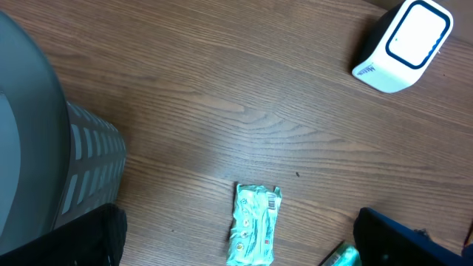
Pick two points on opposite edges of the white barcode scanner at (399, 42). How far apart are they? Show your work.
Real span: about 10.3 cm
Endpoints: (375, 26), (429, 62)
Span in the image = sqrt((429 - 375)^2 + (62 - 26)^2) = 65 px
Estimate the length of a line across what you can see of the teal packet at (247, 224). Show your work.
Real span: about 6.5 cm
Endpoints: (232, 223), (274, 228)
Span in the image = sqrt((274 - 232)^2 + (228 - 223)^2) = 42 px
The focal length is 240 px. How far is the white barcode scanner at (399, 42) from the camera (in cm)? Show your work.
Depth = focal length * real span / span in the image = 240 * 10.3 / 65 = 38.0 cm
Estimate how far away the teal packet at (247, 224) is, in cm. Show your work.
Depth = focal length * real span / span in the image = 240 * 6.5 / 42 = 37.1 cm
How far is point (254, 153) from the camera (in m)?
0.40
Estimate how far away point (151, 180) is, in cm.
37.1
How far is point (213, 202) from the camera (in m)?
0.38
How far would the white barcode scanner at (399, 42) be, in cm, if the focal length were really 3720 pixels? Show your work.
Depth = focal length * real span / span in the image = 3720 * 10.3 / 65 = 589.5 cm
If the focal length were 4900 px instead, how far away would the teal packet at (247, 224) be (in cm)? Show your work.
Depth = focal length * real span / span in the image = 4900 * 6.5 / 42 = 758.3 cm
